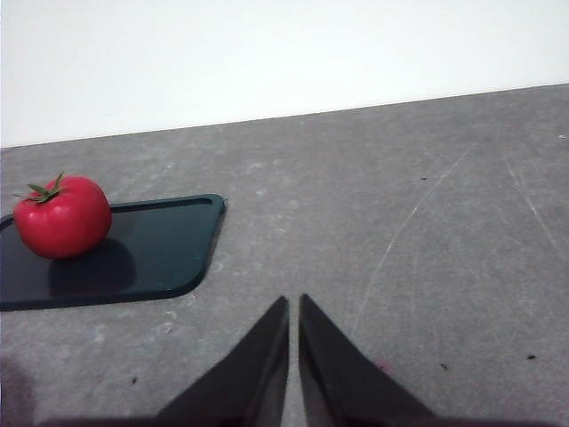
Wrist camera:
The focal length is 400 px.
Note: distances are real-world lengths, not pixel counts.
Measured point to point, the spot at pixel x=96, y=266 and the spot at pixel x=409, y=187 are 13 inches apart.
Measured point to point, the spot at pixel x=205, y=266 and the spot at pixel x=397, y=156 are 11 inches apart.
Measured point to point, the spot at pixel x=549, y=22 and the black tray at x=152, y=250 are 27 inches apart.
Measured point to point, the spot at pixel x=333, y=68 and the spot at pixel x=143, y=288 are 19 inches apart.
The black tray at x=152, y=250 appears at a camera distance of 15 inches.
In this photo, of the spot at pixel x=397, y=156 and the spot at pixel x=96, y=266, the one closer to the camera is the spot at pixel x=96, y=266.
